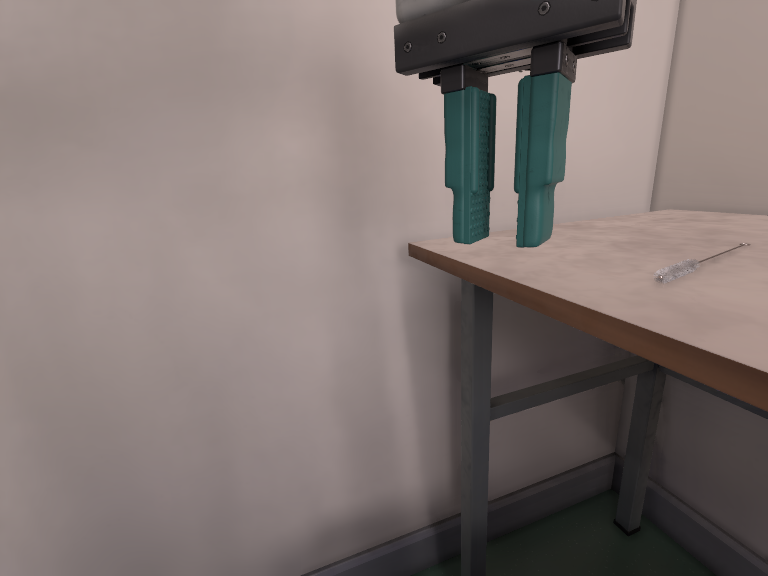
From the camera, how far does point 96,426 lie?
52.3cm

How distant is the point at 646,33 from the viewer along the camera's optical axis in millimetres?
675

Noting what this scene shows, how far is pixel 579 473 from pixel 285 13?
109.4 centimetres

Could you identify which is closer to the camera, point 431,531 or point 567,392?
point 567,392

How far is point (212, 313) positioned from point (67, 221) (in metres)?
0.20

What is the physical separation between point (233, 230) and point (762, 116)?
0.84 metres

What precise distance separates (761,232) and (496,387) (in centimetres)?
47.0

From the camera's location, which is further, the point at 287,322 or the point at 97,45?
the point at 287,322

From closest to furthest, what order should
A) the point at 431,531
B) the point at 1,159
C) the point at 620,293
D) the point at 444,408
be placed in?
1. the point at 620,293
2. the point at 1,159
3. the point at 444,408
4. the point at 431,531

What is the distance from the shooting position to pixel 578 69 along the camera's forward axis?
2.118 feet

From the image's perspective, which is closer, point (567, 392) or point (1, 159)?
point (1, 159)

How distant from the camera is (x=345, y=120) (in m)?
0.54

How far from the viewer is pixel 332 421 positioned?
65.3cm

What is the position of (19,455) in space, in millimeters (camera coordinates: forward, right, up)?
(499, -482, -221)

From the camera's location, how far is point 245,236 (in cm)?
52.8

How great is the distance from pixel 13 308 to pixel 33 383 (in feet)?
0.33

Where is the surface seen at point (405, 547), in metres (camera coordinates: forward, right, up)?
(0.774, 0.044, -0.532)

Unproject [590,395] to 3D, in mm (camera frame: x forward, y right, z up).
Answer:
(878, 481, -250)

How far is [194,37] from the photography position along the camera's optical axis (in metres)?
0.45

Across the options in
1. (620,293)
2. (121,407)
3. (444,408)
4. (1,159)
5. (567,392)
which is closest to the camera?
(620,293)

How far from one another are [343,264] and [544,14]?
46.6 centimetres

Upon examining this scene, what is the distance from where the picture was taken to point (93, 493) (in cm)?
54.4

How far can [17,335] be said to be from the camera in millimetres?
465
